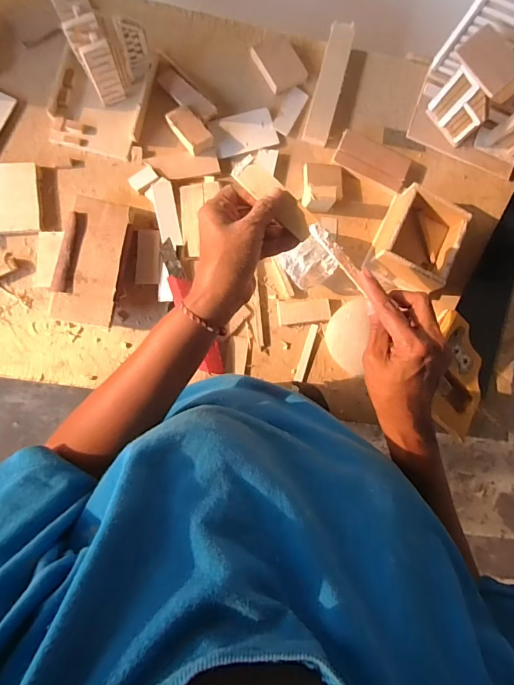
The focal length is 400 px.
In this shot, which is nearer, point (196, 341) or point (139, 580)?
point (139, 580)

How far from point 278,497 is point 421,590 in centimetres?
9.4

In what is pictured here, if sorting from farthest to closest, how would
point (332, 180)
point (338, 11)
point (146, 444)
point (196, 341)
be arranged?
point (338, 11) → point (332, 180) → point (196, 341) → point (146, 444)

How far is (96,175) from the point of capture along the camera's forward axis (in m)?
0.523

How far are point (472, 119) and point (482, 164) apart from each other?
3.31 inches

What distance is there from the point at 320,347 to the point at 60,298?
0.328m

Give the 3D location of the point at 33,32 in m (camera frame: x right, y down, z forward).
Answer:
(-0.296, -0.413, 0.514)

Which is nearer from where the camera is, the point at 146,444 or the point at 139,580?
the point at 139,580

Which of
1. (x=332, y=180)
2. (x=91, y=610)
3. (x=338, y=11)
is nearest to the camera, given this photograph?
(x=91, y=610)

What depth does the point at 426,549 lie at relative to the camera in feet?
0.885

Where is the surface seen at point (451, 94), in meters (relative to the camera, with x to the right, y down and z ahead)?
(0.265, -0.338, 0.511)

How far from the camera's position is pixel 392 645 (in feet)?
0.692

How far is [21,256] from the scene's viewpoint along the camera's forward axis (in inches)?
20.20

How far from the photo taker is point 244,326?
0.533 meters

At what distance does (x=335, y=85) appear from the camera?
0.535 metres

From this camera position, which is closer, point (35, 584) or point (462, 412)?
point (35, 584)

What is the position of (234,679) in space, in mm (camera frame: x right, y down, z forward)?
(-8, 134, 177)

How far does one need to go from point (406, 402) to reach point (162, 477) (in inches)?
7.60

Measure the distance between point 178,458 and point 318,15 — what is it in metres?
1.027

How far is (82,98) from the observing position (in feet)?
1.685

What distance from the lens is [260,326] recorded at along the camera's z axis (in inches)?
21.01

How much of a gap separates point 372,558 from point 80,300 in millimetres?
410

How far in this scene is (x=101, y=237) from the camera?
49.7 cm
